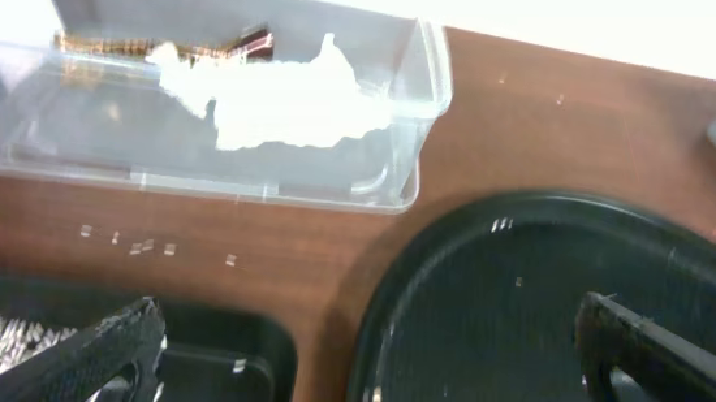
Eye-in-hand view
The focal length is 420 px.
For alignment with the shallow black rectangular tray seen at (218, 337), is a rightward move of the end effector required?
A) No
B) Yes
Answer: A) No
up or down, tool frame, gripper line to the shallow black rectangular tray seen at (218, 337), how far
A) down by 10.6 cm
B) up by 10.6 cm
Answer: A) down by 10.6 cm
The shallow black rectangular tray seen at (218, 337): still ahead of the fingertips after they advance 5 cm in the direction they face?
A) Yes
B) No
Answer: A) Yes
